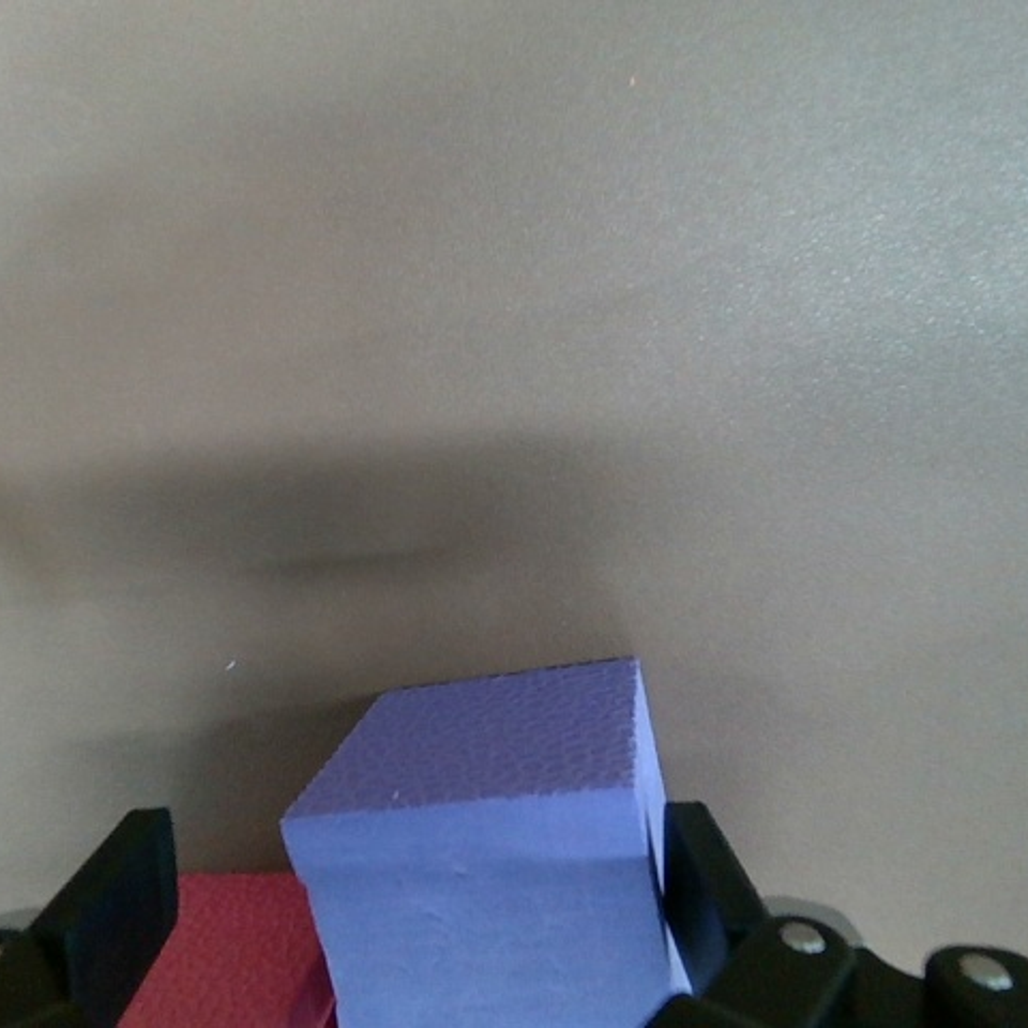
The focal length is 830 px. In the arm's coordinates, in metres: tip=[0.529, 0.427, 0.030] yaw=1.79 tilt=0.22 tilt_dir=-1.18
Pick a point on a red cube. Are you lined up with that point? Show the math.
Red cube: at (223, 954)
Spot straight below the gripper: (419, 819)
Gap right in the image ≈ -0.045 m
Gap up in the image ≈ -0.036 m
Image right, in the arm's axes = (cos(yaw), sin(yaw)) = (cos(1.79), sin(1.79)) = (-0.217, 0.976)
Image up, in the arm's axes = (-sin(yaw), cos(yaw)) = (-0.976, -0.217)
Move = gap right × image right + gap up × image up = -0.045 × (-0.217, 0.976) + (-0.036) × (-0.976, -0.217) = (0.045, -0.036) m
Target = tip + move = (0.529, 0.427) + (0.045, -0.036) = (0.574, 0.391) m
Length of the move = √(0.045² + (-0.036)²) = 0.058 m
Lined up (within 0.02 m)? 0.058 ≥ 0.02, so no
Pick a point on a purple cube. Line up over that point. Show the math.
Purple cube: at (491, 857)
Spot straight below the gripper: (419, 819)
Gap right in the image ≈ 0.020 m
Gap up in the image ≈ 0.010 m (as if seen from straight overhead; perspective puts the point's pixel below the landing spot)
Image right, in the arm's axes = (cos(yaw), sin(yaw)) = (cos(1.79), sin(1.79)) = (-0.217, 0.976)
Image up, in the arm's axes = (-sin(yaw), cos(yaw)) = (-0.976, -0.217)
Move = gap right × image right + gap up × image up = 0.020 × (-0.217, 0.976) + 0.010 × (-0.976, -0.217) = (-0.014, 0.017) m
Target = tip + move = (0.529, 0.427) + (-0.014, 0.017) = (0.515, 0.444) m
Length of the move = √((-0.014)² + 0.017²) = 0.022 m
Lined up before moving (within 0.02 m)? 0.022 ≥ 0.02, so no
